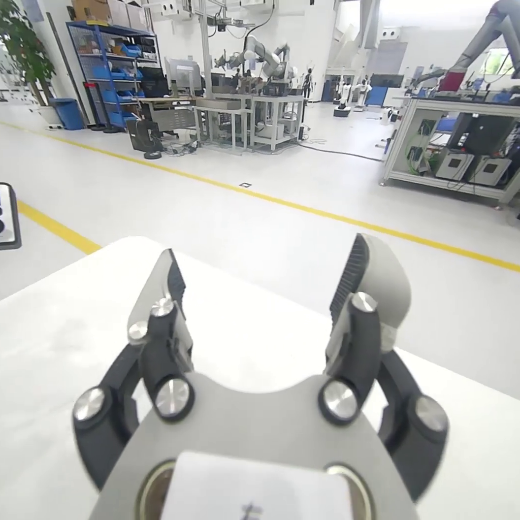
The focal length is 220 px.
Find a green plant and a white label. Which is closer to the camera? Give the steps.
Green plant: pixel (4, 15), depth: about 319.5 cm
White label: pixel (210, 486), depth: about 4.1 cm
Depths: 4.1 < 319.5
Closer to the camera: white label
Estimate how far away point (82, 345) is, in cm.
35.1
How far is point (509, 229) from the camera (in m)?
1.933
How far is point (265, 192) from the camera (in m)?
2.474
